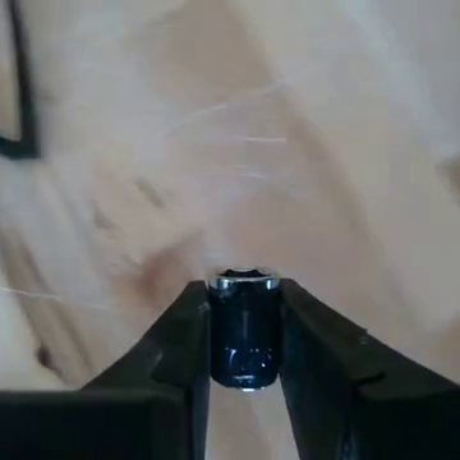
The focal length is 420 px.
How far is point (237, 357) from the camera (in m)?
0.093
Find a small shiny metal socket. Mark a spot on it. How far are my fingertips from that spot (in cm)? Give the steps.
Where the fingertips would meet: at (242, 297), depth ≈ 10.9 cm
Small shiny metal socket: at (243, 325), depth ≈ 9.3 cm
Ahead = object depth - fingertip depth = 9.3 - 10.9 = -1.6 cm
Right of the fingertips ≈ -0.1 cm
Down from the fingertips ≈ 0.4 cm
Straight-line distance = √(ahead² + right² + down²) = √((-1.6)² + (-0.1)² + 0.4²) = 1.7 cm
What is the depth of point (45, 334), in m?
0.157
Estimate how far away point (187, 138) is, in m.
0.162
